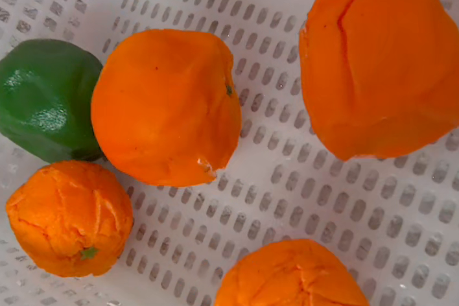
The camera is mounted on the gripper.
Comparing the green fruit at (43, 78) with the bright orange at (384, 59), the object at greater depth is the green fruit.
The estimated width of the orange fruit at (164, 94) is 0.074 m.
